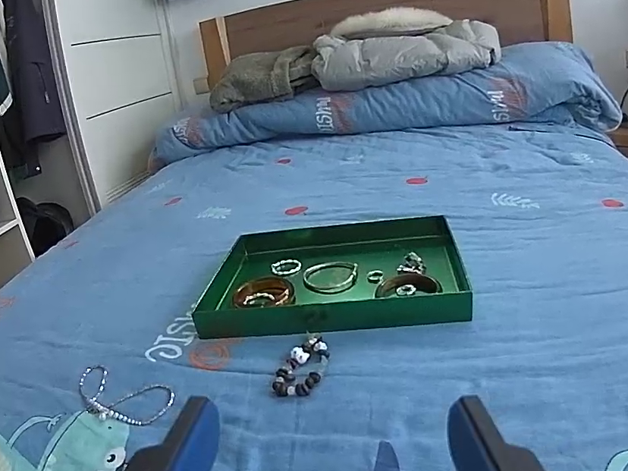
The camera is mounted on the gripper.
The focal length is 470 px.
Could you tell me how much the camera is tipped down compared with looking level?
about 22°

